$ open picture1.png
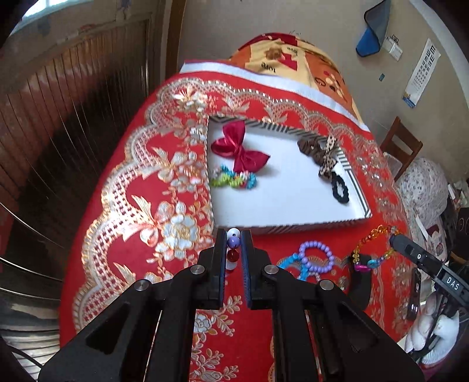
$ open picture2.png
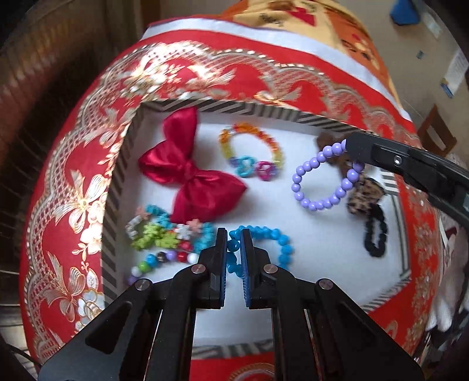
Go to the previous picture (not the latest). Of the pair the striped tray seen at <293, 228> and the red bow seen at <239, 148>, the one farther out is the red bow.
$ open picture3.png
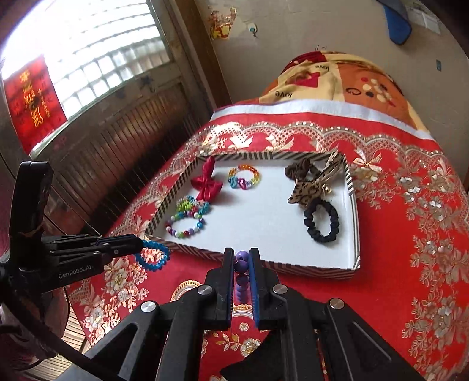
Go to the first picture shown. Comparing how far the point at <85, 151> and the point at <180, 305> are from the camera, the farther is the point at <85, 151>.
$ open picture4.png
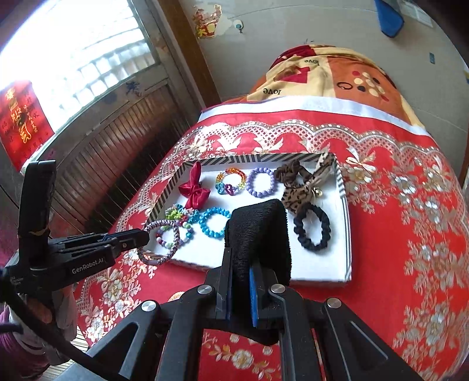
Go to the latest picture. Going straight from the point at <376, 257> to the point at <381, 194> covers twelve centimetres.
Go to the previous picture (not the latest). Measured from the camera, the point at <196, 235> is thirty centimetres away.
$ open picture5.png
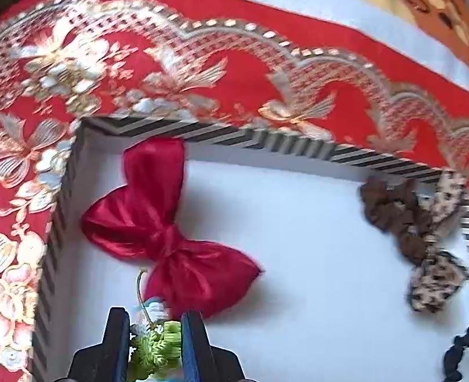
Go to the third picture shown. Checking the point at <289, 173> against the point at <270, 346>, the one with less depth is the point at <270, 346>.
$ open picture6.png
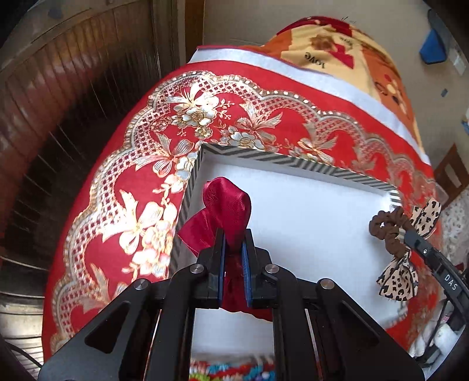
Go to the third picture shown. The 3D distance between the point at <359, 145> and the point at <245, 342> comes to forty-four centimetres.
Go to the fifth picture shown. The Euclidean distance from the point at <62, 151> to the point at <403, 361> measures twenty-nine centimetres.
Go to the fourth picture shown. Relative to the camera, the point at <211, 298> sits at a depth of eight centimetres.
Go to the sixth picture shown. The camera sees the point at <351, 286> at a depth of eighteen centimetres.
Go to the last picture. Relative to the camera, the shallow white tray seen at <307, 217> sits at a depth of twenty-two centimetres.
